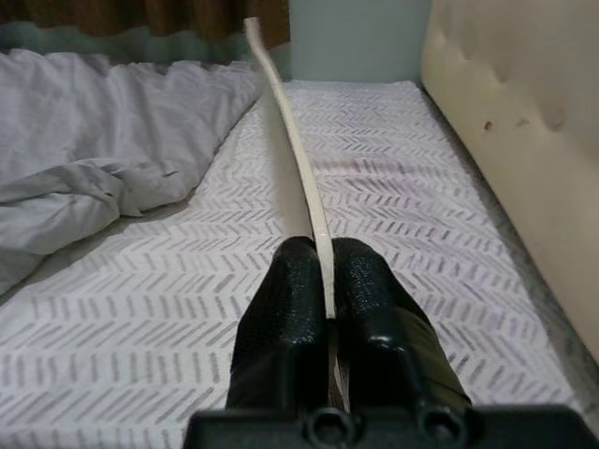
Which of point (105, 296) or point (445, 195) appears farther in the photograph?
point (445, 195)

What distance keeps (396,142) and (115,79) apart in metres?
0.692

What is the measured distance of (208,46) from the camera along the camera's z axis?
1.000 meters

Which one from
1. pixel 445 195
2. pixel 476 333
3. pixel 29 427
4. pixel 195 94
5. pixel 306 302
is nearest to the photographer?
pixel 306 302

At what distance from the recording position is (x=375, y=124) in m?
0.815

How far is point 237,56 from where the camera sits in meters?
1.008

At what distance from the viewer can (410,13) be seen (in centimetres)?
94.0

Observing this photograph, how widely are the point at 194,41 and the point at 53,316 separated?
83.3cm

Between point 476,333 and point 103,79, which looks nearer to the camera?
point 476,333

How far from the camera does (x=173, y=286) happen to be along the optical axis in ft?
1.455

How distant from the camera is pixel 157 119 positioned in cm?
76.7

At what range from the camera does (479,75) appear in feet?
2.065

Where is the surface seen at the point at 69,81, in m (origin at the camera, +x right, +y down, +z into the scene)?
(-0.559, -0.343, 0.920)

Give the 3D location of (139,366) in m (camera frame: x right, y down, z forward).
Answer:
(-0.154, 0.140, 0.368)

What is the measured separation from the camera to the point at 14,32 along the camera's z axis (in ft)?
3.439

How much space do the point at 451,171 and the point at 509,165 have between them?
0.160 metres

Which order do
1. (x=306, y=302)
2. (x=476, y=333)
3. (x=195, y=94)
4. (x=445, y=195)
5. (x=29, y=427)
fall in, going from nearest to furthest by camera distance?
(x=306, y=302), (x=29, y=427), (x=476, y=333), (x=445, y=195), (x=195, y=94)

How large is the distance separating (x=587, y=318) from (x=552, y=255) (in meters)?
0.076

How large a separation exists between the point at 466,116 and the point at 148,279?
22.87 inches

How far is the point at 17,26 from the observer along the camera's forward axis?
40.92 inches

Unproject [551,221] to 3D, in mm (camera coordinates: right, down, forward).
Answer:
(273, -1, 407)

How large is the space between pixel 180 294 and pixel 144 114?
19.37 inches
